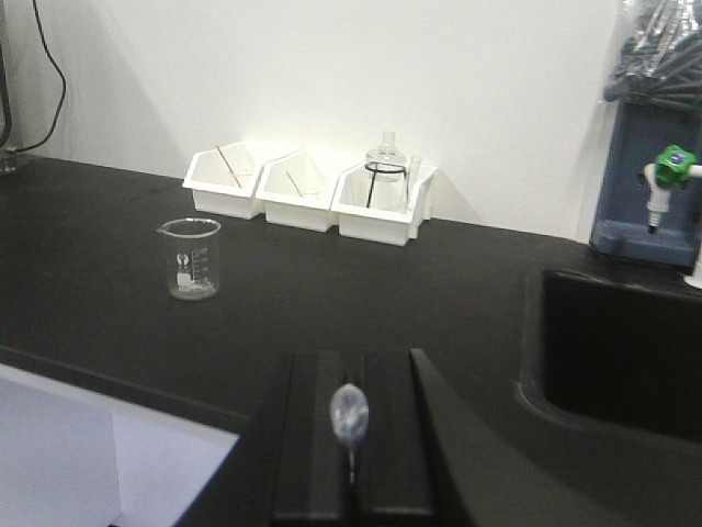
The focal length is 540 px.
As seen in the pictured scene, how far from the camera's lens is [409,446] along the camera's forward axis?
0.08 metres

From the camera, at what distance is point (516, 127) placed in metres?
1.09

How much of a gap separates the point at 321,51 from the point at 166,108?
0.44m

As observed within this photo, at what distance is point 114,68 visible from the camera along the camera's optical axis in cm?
134.0

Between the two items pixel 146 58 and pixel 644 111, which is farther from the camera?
pixel 146 58

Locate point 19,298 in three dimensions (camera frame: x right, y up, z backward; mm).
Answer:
(-447, -69, -739)

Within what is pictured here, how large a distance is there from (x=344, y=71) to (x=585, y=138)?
1.667ft

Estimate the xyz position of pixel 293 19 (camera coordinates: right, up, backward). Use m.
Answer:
(-0.121, 0.490, -1.170)

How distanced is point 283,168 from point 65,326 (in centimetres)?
58.5

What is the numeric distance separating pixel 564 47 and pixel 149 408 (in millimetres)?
924

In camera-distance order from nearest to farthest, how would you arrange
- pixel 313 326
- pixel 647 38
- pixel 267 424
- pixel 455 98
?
pixel 267 424 < pixel 313 326 < pixel 647 38 < pixel 455 98

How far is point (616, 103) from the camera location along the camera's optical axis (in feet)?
3.29

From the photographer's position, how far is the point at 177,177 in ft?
4.64

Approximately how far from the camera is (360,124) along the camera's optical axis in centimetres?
120.2

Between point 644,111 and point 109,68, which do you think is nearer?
point 644,111

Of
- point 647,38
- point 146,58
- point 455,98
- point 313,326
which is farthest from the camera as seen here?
point 146,58

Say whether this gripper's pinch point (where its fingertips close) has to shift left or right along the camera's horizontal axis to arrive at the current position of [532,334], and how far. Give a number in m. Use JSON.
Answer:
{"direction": "right", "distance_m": 0.239}

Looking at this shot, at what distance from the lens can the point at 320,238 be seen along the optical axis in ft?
3.35

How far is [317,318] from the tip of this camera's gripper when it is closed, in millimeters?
617

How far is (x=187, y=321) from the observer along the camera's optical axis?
713mm

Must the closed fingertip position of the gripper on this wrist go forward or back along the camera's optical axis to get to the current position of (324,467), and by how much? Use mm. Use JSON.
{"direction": "back", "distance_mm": 24}

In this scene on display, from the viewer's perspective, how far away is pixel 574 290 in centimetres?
87.0

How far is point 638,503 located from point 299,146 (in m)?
1.00

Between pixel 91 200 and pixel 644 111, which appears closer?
pixel 644 111

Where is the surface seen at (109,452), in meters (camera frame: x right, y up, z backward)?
(-0.611, -0.523, -1.387)

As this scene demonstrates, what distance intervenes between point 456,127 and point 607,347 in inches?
21.66

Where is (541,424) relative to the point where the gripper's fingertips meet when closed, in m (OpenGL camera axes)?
(0.189, -0.145, -0.418)
